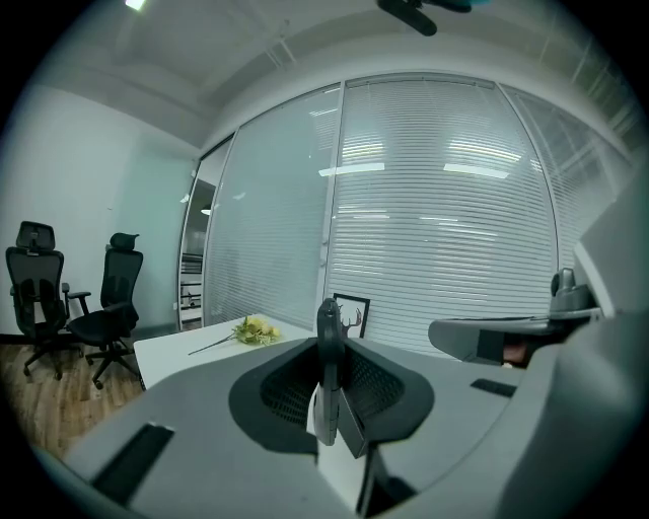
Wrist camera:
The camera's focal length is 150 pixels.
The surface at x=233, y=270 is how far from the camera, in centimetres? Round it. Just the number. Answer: 100
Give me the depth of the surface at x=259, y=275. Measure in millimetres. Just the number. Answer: 890
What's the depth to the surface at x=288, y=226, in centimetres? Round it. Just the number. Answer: 82
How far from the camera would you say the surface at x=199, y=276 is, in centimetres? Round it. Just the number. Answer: 198
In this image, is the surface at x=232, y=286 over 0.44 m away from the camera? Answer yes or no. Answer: yes
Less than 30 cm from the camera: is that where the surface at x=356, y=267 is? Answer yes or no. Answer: no
